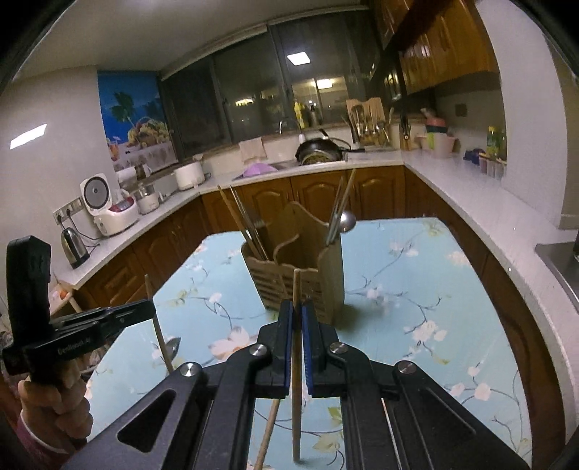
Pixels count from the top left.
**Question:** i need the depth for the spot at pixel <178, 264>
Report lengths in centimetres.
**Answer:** 131.8 centimetres.

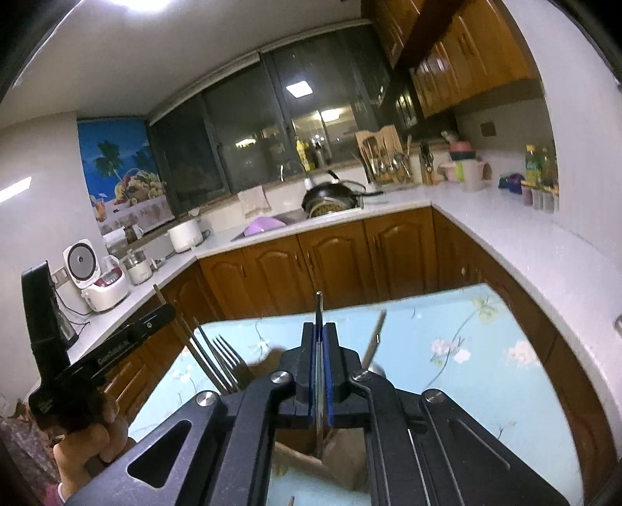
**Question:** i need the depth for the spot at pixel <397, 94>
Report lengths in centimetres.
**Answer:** 139.1 centimetres.

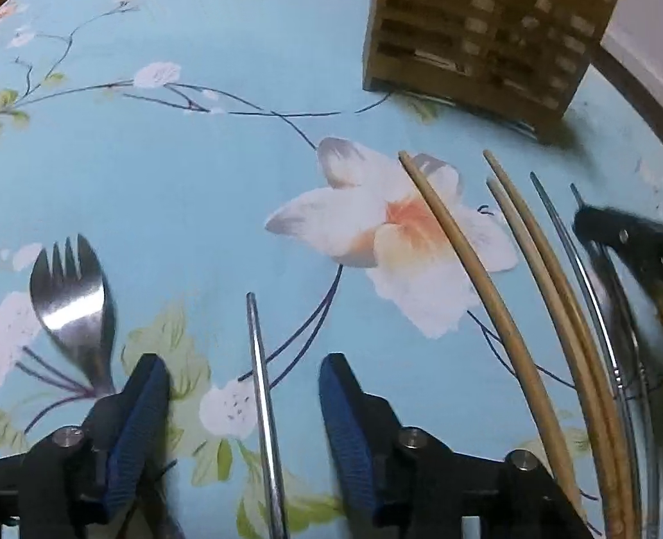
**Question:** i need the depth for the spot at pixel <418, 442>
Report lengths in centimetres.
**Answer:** 7.4 centimetres.

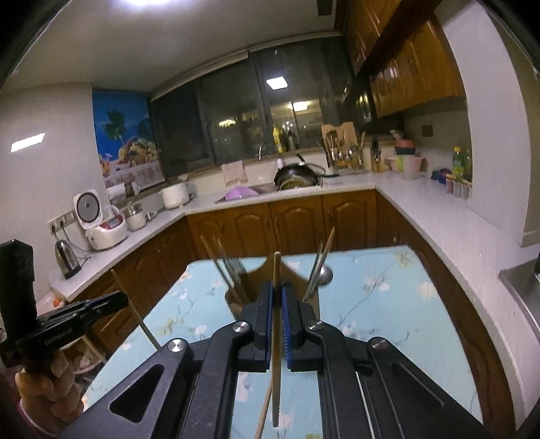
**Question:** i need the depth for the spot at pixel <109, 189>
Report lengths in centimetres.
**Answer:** 134.7 centimetres.

